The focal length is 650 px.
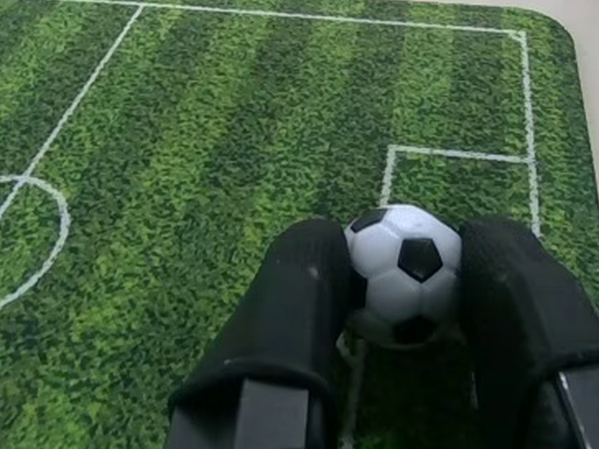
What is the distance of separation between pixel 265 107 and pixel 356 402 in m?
0.078

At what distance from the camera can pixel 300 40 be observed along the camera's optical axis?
0.171m

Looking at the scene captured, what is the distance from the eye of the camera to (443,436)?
3.70 inches

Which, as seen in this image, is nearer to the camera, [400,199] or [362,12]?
[400,199]

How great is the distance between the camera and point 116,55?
17.5 centimetres

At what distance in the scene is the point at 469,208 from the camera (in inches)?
4.87

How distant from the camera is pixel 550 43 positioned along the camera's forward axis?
15.9cm

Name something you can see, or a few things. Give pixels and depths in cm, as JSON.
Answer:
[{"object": "soccer ball", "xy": [403, 270], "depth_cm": 9.1}]

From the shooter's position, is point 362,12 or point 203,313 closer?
point 203,313

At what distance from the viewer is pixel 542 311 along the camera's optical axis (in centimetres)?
6.8

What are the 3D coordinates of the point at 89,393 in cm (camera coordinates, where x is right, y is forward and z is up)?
(-3.3, 10.6, -2.7)

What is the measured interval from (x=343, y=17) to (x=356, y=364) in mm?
107

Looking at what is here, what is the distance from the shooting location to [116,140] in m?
0.150

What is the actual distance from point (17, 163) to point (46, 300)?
0.138 feet

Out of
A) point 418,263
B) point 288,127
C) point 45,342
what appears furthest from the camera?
point 288,127

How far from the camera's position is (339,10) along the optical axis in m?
0.178

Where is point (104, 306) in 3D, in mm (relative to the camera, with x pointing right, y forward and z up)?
(-34, 118, -15)
